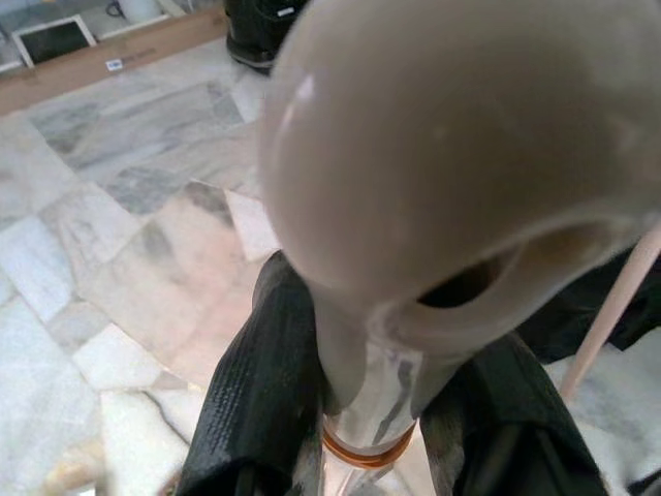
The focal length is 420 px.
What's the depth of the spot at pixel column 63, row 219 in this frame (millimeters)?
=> ~1123 millimeters
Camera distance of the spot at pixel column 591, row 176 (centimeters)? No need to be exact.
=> ~5 centimeters
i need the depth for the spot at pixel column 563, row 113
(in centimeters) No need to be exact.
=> ~5 centimeters
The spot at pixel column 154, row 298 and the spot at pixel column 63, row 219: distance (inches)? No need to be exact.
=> ~16 inches
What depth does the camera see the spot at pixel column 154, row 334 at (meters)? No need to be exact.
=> ~0.90 meters
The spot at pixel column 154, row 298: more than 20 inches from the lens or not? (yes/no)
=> yes
